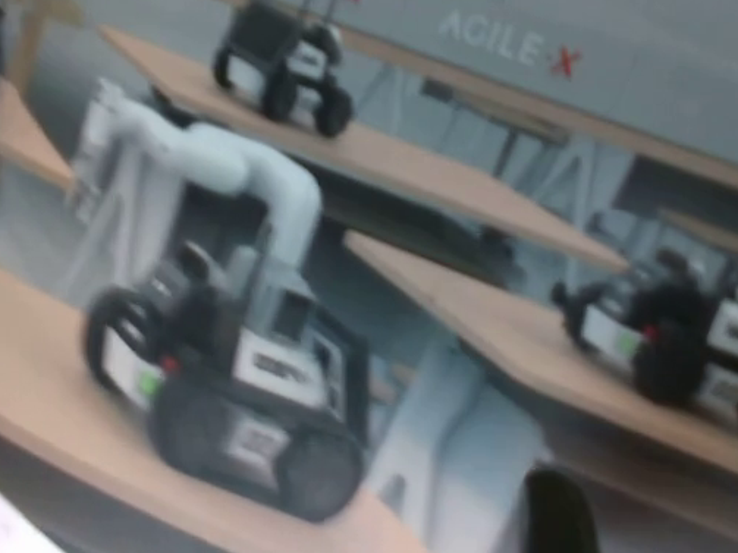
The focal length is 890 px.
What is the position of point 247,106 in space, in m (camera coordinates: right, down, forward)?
(-0.020, -0.028, 0.150)

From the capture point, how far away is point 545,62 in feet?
0.43

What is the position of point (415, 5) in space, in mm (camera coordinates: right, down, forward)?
(7, -41, 137)

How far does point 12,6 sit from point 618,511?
140 millimetres

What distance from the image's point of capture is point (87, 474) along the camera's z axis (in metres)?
0.17

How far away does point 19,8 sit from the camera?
0.560ft

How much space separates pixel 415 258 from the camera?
139 millimetres

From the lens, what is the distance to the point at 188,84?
0.15 meters

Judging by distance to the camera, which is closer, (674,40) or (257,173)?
(674,40)

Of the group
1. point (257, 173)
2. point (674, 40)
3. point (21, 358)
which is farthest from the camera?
point (21, 358)

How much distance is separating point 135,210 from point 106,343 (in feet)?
0.08

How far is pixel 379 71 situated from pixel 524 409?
5.7 centimetres

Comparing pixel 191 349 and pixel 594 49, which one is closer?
pixel 594 49

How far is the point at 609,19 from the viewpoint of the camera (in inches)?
5.02

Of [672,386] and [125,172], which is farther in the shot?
[125,172]

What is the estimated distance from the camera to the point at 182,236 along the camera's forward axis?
0.16 m

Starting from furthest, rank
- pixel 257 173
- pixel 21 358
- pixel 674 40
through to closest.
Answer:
1. pixel 21 358
2. pixel 257 173
3. pixel 674 40

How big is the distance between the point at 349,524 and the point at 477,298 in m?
0.04

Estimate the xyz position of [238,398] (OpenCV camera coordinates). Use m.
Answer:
(-0.022, 0.021, 0.153)

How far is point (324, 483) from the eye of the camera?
0.15 meters

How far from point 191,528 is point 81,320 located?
0.04 meters

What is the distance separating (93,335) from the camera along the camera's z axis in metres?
0.17

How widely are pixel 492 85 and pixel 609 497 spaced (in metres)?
0.06
